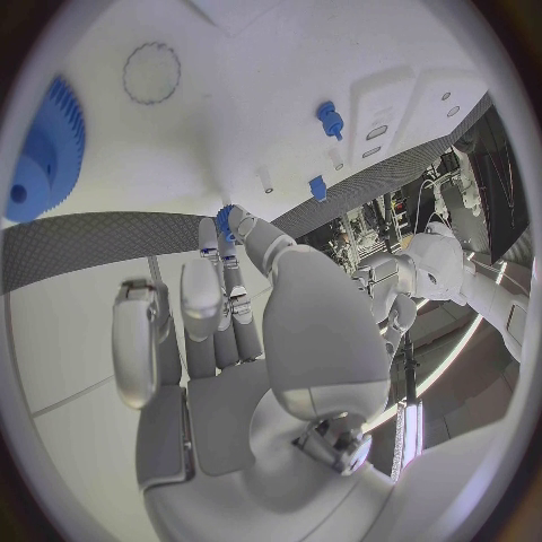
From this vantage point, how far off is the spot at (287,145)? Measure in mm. 109
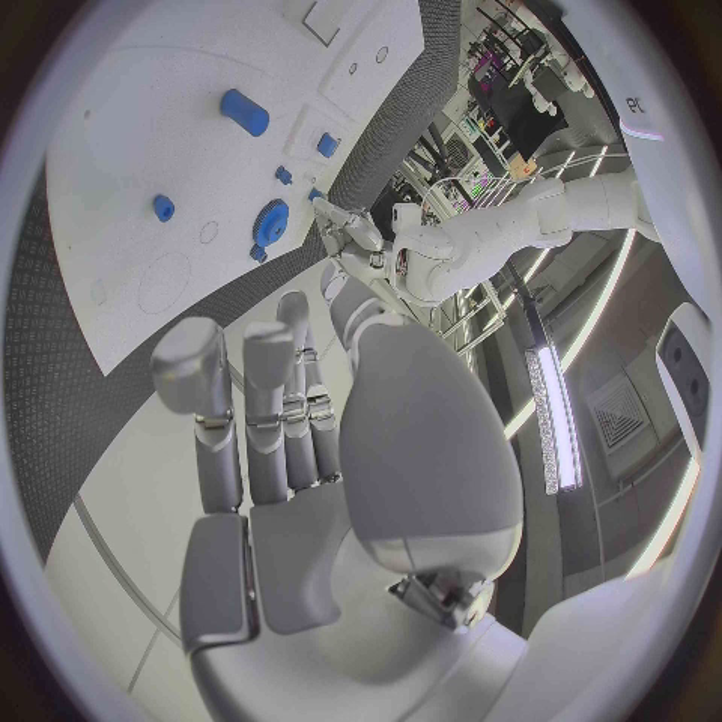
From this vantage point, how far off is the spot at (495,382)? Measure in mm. 2404
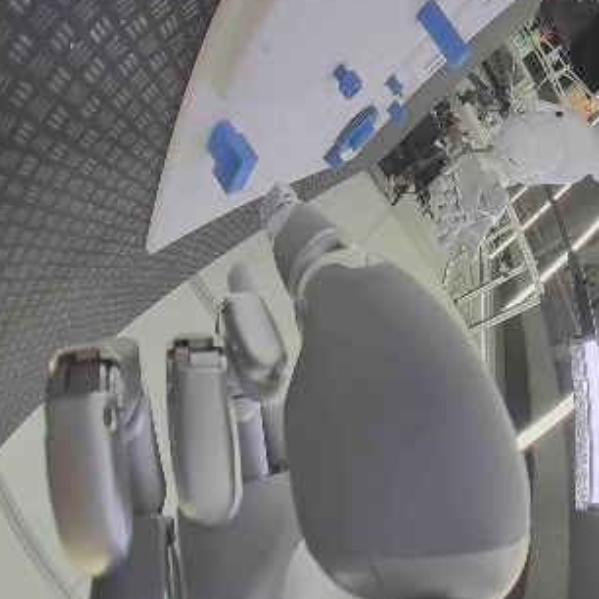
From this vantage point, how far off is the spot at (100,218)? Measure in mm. 114
